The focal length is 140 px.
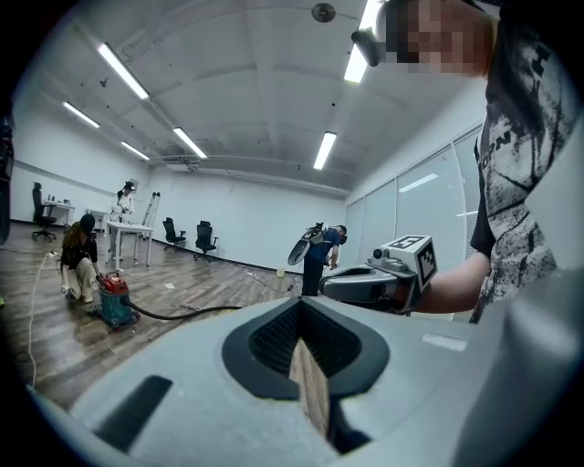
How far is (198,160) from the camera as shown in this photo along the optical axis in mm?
3673

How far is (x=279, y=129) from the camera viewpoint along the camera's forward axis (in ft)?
9.794

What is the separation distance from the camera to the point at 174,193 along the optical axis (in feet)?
13.089

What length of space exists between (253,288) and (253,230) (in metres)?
2.061

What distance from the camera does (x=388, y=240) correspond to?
204.8 cm

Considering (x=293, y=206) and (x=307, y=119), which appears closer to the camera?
(x=307, y=119)

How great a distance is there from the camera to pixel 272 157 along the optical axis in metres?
4.182

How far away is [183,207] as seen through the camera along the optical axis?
157.73 inches

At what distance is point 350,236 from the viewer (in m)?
3.576

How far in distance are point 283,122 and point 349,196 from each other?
279.0cm

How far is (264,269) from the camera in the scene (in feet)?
13.591

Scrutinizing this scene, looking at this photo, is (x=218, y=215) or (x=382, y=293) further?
(x=218, y=215)

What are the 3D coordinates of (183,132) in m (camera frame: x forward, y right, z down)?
(2.052, -2.400, -2.134)

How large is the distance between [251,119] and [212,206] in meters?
2.894

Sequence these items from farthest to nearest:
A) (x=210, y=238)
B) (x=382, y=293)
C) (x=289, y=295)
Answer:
1. (x=210, y=238)
2. (x=289, y=295)
3. (x=382, y=293)

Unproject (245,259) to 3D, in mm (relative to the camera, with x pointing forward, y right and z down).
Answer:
(4111, -1589, 829)

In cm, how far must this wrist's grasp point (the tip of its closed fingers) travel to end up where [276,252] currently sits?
415.9

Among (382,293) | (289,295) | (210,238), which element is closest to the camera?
(382,293)

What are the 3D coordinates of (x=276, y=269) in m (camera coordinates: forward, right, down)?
(4.146, -0.645, 1.130)

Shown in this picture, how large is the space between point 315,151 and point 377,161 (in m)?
1.828

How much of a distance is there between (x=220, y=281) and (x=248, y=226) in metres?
2.046

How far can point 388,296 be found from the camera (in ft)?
0.505

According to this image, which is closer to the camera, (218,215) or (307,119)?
(307,119)

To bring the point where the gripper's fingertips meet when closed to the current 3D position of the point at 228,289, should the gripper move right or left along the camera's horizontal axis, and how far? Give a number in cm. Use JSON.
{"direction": "left", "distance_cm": 122.8}

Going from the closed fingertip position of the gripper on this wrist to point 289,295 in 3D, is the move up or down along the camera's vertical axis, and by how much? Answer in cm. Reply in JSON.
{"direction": "down", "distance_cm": 117.4}

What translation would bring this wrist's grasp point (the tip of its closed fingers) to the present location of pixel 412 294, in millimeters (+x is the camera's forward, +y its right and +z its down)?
(37, 150, 31)

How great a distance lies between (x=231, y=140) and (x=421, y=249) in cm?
479.3
